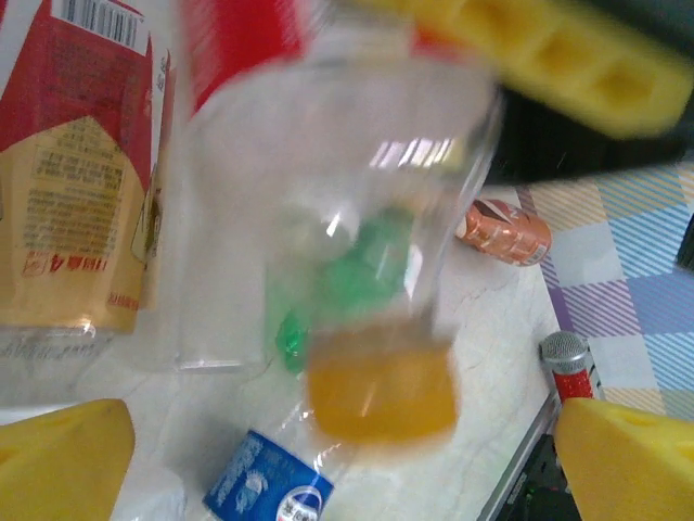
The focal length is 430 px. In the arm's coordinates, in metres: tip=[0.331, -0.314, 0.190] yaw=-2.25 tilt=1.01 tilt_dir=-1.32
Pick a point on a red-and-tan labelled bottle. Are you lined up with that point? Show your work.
Red-and-tan labelled bottle: pixel (75, 163)
Where the gripper would land if lowered straight down: (113, 406)
Gap right in the image ≈ -0.045 m
Gap up in the image ≈ 0.088 m
Image right, in the arm's axes = (cos(yaw), sin(yaw)) = (cos(-2.25), sin(-2.25)) = (-0.628, -0.778)
Image up, in the arm's axes = (-sin(yaw), cos(yaw)) = (0.778, -0.628)
Move = gap right · image right + gap up · image up = -0.045 · (-0.628, -0.778) + 0.088 · (0.778, -0.628) = (0.097, -0.020) m
Target = tip + move = (0.331, -0.314) + (0.097, -0.020) = (0.428, -0.334) m
Distance to move = √(0.097² + (-0.020)²) = 0.099 m
Lined up (within 0.02 m)? 0.099 ≥ 0.02, so no
